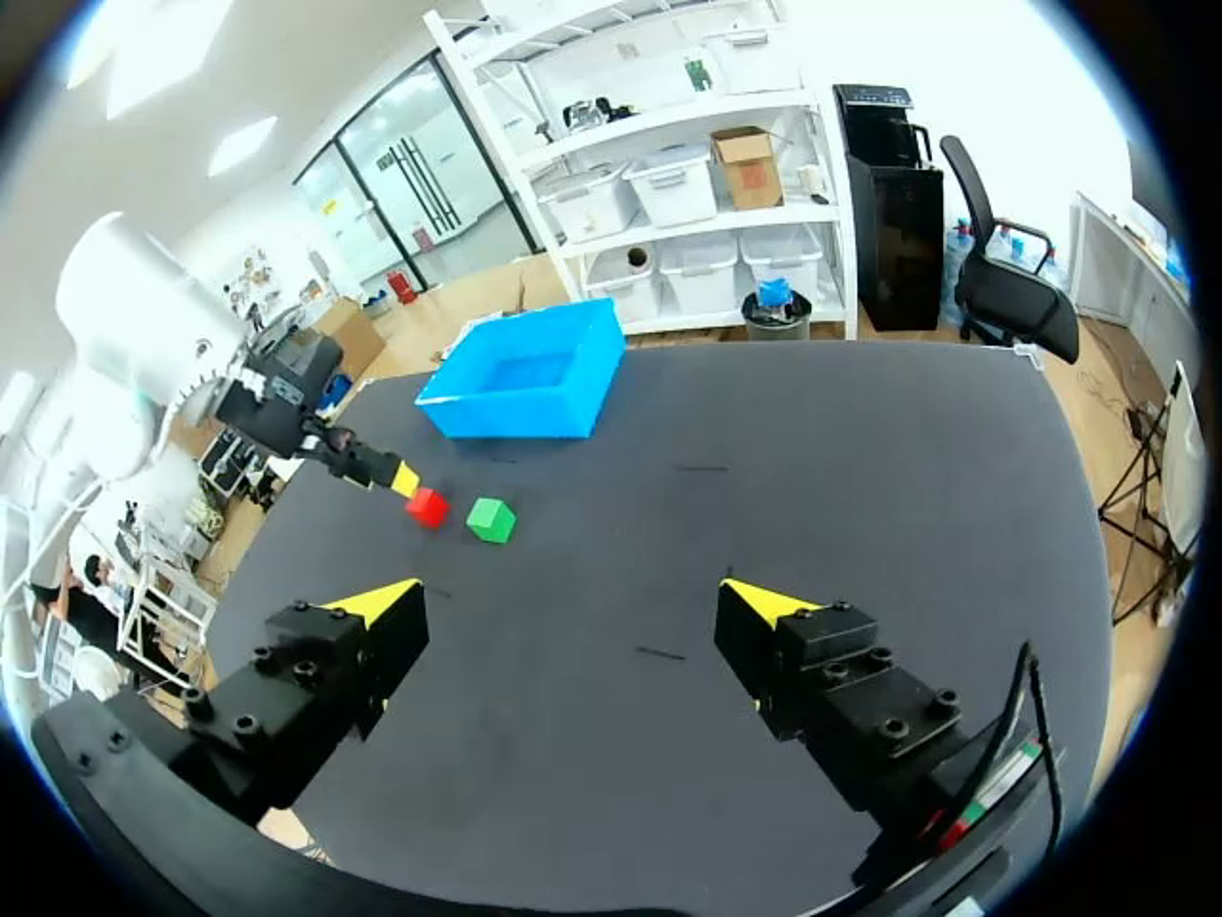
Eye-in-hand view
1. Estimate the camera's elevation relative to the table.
Around 0.28 m.
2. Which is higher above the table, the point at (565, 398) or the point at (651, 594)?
The point at (565, 398).
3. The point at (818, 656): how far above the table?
Around 0.19 m.
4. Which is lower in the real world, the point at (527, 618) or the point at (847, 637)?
The point at (527, 618).
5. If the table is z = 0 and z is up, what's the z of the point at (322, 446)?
Around 0.17 m.
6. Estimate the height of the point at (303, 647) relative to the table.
Around 0.23 m.
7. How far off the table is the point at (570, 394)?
Around 0.06 m.
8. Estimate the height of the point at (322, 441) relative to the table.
Around 0.17 m.
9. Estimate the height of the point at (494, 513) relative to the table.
Around 0.03 m.
